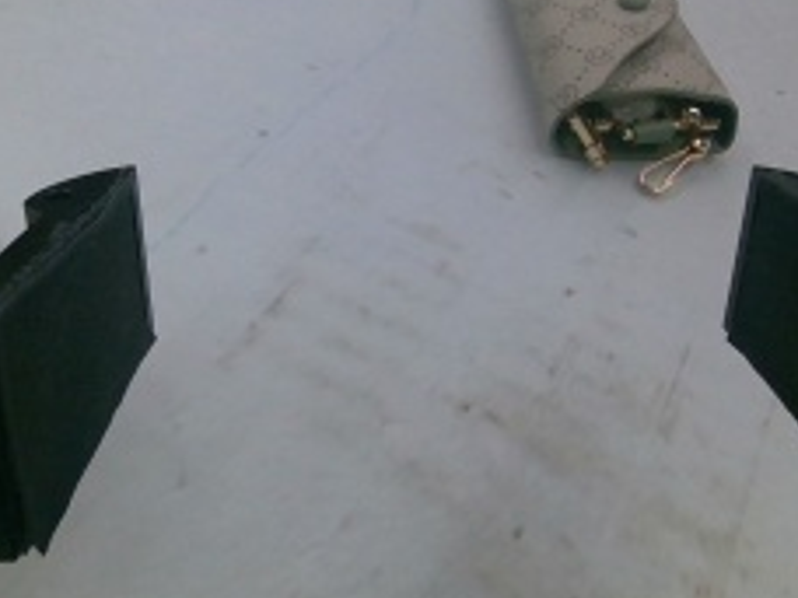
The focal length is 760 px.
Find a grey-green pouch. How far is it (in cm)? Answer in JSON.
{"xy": [635, 103], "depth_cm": 23.4}
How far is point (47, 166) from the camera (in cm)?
22.4
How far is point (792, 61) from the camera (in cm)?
29.5
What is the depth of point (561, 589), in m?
0.154
